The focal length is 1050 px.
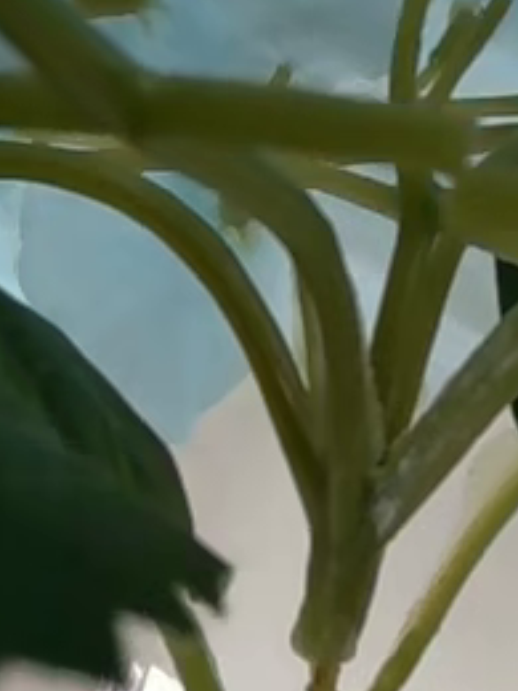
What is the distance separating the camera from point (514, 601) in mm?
236

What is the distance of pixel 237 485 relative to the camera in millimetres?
247

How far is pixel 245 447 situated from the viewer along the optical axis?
0.245 metres

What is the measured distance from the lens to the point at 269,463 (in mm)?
244

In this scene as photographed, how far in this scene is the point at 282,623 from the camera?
0.808 feet

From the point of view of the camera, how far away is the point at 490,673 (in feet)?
0.783

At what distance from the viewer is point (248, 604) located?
248 millimetres
